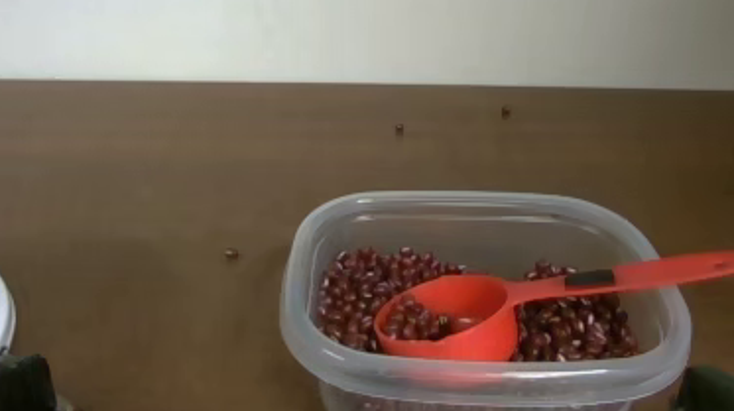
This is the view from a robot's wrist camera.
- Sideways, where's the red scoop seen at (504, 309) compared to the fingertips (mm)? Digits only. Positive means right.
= +53
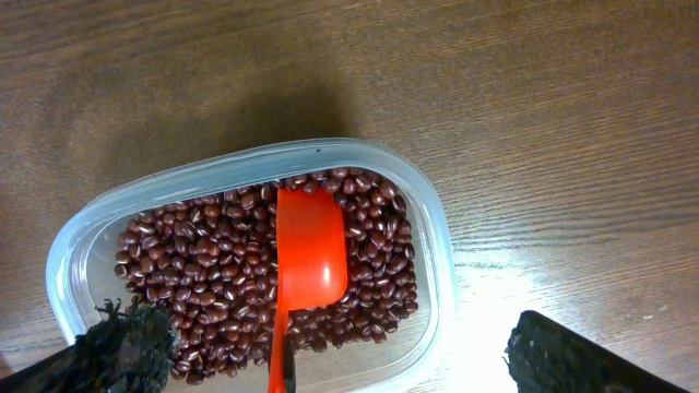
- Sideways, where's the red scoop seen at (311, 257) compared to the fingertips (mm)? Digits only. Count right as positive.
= -15
